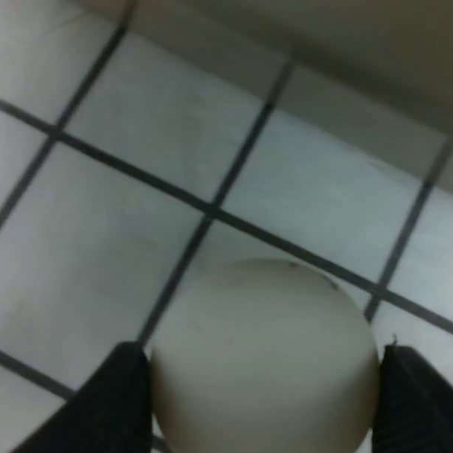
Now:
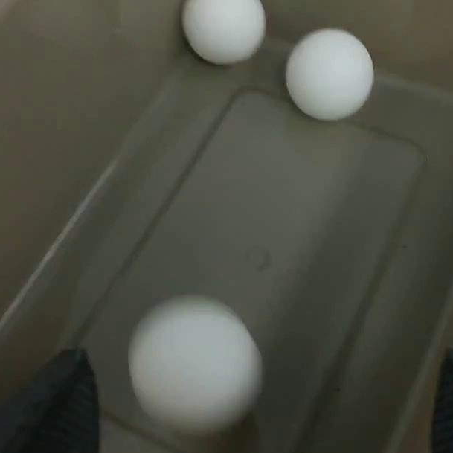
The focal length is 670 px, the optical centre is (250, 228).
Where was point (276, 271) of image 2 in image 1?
out of view
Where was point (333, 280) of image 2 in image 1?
out of view
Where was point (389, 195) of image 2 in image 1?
out of view
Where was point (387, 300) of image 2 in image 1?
out of view
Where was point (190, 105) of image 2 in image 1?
out of view
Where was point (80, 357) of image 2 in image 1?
on the gripper
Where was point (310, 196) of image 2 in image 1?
out of view
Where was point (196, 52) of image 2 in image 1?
out of view
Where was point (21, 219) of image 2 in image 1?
out of view
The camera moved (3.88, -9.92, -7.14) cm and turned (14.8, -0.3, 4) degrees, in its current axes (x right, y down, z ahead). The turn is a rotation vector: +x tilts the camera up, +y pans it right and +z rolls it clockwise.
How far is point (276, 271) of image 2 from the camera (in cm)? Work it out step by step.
In image 1: out of view, so can't triangulate
Estimated depth ≈ 27.1 cm
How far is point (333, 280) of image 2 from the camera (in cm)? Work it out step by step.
In image 1: out of view, so can't triangulate
Estimated depth ≈ 26.9 cm
